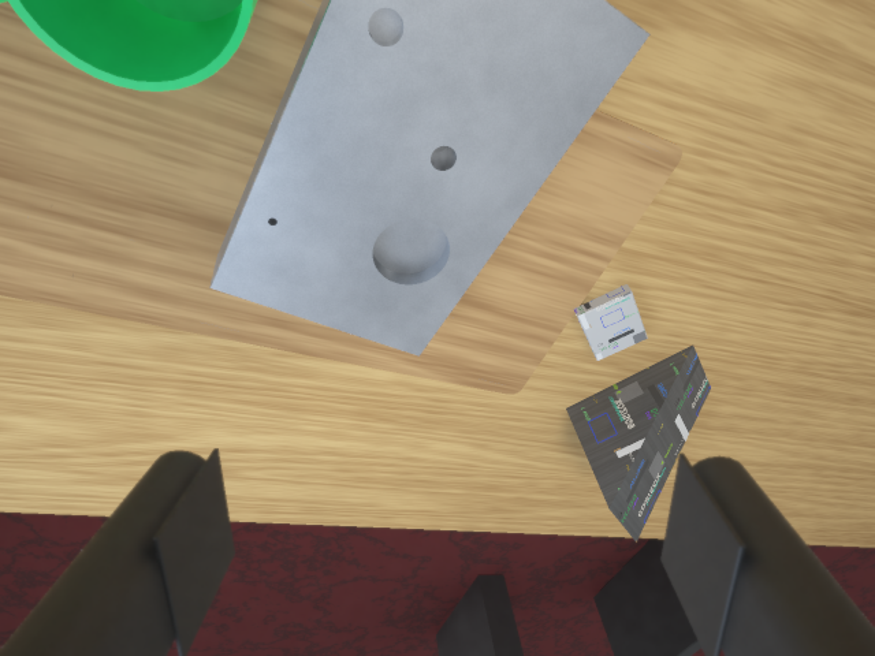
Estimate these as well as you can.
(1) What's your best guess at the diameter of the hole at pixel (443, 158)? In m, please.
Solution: 0.013 m
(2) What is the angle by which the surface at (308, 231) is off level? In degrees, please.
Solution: 0 deg
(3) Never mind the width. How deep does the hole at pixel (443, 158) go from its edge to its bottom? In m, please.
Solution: 0.021 m
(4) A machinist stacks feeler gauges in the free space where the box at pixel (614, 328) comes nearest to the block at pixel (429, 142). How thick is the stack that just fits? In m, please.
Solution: 0.094 m
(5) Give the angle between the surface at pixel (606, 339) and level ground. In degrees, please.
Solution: 0 deg
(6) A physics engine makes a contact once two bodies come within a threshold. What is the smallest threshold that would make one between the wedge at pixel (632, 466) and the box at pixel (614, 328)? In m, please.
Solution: 0.043 m
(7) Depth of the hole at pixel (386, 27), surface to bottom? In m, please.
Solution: 0.007 m
